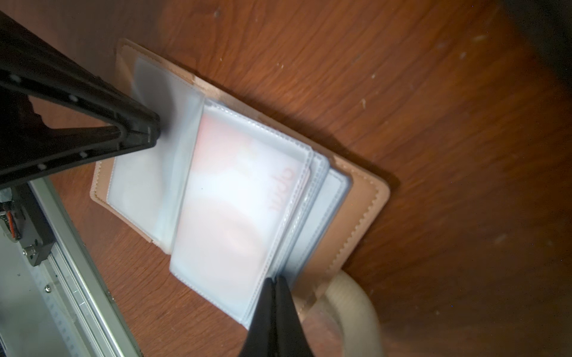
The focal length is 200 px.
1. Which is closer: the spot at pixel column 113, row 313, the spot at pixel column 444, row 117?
The spot at pixel column 444, row 117
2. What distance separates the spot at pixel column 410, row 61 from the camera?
About 0.066 metres
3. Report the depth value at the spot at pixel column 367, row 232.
About 0.081 metres
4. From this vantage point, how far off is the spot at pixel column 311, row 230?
About 0.083 metres
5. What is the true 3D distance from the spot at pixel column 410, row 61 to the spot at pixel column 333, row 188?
About 0.047 metres
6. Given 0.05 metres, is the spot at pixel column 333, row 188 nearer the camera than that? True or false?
False
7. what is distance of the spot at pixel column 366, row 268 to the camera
About 0.084 metres
